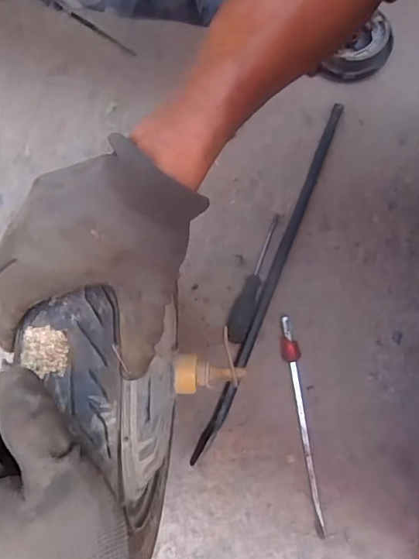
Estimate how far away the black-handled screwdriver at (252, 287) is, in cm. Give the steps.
Opposite edges: (277, 214), (230, 342)
True size parallel to the image plane ≈ 18.6 cm
Size in pixels = √((277 − 230)² + (342 − 214)²) = 136 px
Focal length ≈ 460 px
Distance from the camera = focal length × true size ÷ size in pixels = 460 × 18.6 ÷ 136 = 62.9 cm
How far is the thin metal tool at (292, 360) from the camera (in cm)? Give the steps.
Opposite edges: (282, 316), (325, 532)
True size parallel to the image plane ≈ 27.7 cm
Size in pixels = √((325 − 282)² + (532 − 316)²) = 220 px
Distance from the camera = focal length × true size ÷ size in pixels = 460 × 27.7 ÷ 220 = 57.9 cm
